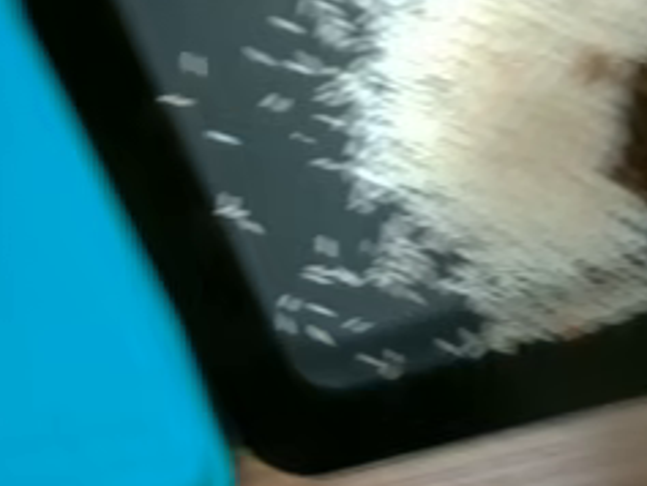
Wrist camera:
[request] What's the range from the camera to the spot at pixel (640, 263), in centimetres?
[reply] Roughly 27 centimetres.
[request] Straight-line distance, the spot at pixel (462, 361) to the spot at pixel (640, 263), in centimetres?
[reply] Roughly 7 centimetres.
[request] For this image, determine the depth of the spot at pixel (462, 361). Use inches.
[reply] Roughly 12 inches.
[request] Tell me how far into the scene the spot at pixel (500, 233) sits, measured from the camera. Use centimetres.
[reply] Roughly 28 centimetres.
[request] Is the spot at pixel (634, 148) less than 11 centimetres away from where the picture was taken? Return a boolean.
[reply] False
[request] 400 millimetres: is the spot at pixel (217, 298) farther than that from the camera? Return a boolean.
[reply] False
